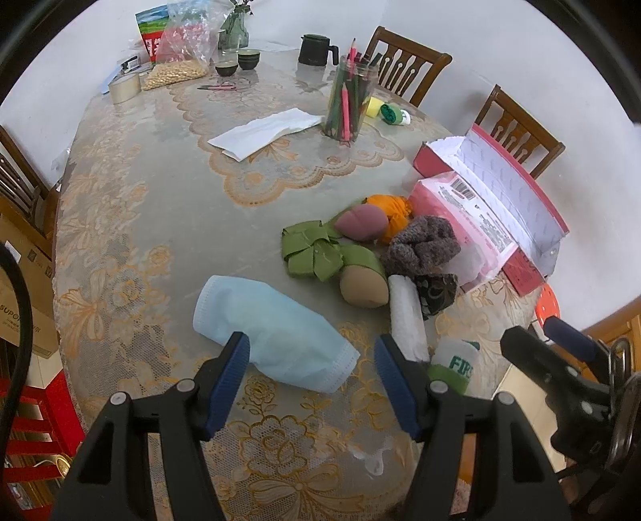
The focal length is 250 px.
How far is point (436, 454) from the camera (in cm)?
4.6
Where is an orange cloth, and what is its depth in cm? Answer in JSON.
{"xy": [397, 209], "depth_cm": 25.8}
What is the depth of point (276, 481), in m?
0.14
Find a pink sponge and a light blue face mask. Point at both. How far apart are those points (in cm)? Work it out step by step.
Pink sponge: pixel (363, 223), depth ≈ 23.3 cm
Light blue face mask: pixel (295, 346), depth ≈ 17.4 cm
Offset in the image plane ≈ 12.0 cm
Depth offset = 23.3 - 17.4 = 5.9 cm
Straight-line distance = √(offset in the image plane² + depth offset²) = √(12.0² + 5.9²) = 13.4 cm
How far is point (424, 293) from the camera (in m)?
0.22
